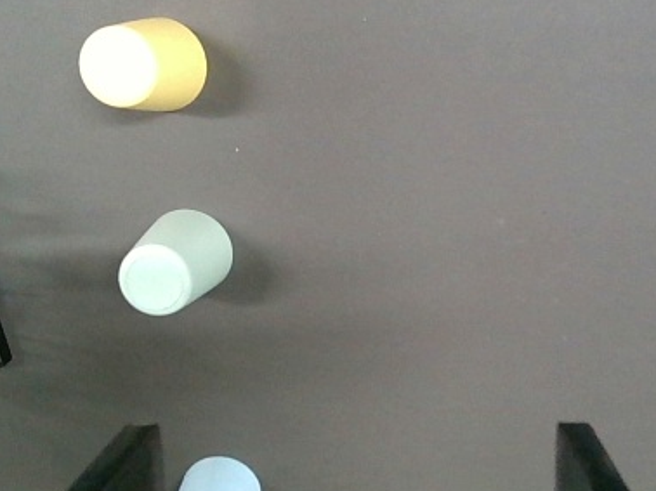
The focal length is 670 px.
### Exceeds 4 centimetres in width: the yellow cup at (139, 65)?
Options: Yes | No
Yes

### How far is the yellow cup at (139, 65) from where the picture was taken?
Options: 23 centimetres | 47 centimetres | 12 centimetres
47 centimetres

